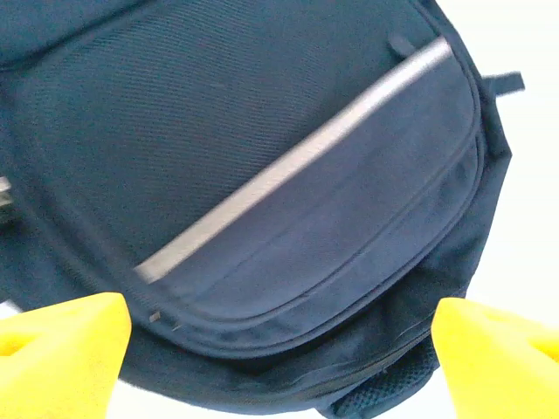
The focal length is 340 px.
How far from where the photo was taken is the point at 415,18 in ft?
0.716

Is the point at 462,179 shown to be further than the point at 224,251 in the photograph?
Yes

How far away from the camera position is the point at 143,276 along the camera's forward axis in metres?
0.155

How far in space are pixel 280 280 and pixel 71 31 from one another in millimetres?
157

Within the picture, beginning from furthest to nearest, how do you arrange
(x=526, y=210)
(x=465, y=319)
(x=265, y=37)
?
(x=526, y=210) → (x=265, y=37) → (x=465, y=319)

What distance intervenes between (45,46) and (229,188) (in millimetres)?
108

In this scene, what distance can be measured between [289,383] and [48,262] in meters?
0.127

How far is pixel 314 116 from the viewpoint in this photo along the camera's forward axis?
0.617 feet

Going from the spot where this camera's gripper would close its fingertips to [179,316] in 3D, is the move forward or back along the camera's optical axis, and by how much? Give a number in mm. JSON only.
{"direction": "forward", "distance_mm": 63}

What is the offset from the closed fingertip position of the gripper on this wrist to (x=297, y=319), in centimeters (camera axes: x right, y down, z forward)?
(0.9, 2.8, 8.4)

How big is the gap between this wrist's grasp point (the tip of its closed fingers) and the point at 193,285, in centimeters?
7.7

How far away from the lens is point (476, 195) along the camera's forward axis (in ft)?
0.736

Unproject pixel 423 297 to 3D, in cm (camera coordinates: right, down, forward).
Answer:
(8.9, 5.4, 20.6)

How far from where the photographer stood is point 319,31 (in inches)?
7.84

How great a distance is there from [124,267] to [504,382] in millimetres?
145

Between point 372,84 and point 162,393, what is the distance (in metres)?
0.199

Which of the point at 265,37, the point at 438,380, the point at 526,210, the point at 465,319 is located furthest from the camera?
the point at 526,210

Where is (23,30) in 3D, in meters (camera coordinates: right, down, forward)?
(-0.117, -0.082, 0.155)

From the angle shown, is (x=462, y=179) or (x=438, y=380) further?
(x=438, y=380)

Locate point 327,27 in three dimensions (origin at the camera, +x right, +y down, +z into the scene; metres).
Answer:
(0.030, -0.108, 0.201)

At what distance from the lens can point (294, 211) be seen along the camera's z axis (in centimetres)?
17.7

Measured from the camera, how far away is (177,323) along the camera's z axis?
159 mm

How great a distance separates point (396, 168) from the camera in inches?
7.60

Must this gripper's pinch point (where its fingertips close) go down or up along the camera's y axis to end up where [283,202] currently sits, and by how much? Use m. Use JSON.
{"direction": "up", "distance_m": 0.033}

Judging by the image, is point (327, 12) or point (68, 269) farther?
point (327, 12)

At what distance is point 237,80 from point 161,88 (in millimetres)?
39

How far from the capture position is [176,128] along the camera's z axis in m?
0.170
